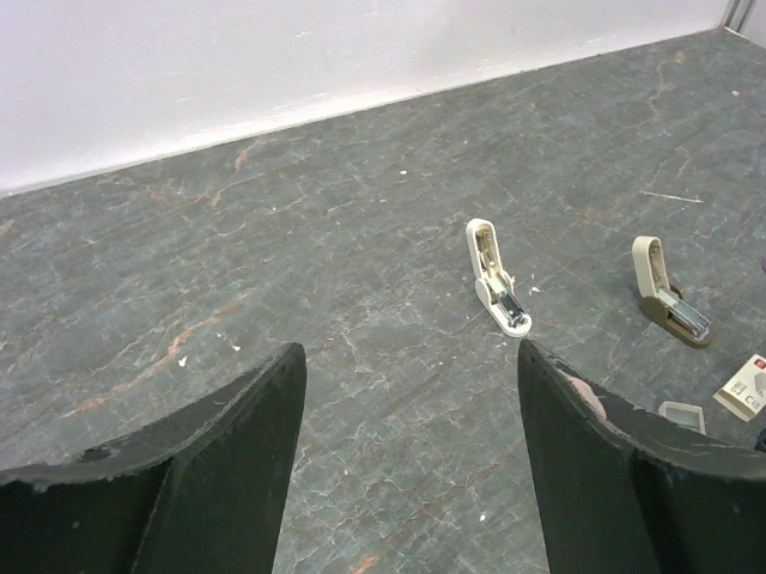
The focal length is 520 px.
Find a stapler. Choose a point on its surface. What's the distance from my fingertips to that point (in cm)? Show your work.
Where the fingertips would meet: at (409, 353), depth: about 14.9 cm
Stapler: at (494, 281), depth: about 48.2 cm
Ahead = object depth - fingertip depth = 48.2 - 14.9 = 33.3 cm
Right of the fingertips: about 7.5 cm
Down from the fingertips: about -2.5 cm
Total distance = sqrt(ahead^2 + right^2 + down^2) = sqrt(33.3^2 + 7.5^2 + (-2.5)^2) = 34.2 cm
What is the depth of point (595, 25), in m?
0.79
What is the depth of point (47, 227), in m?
0.57
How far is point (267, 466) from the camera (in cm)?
10.9
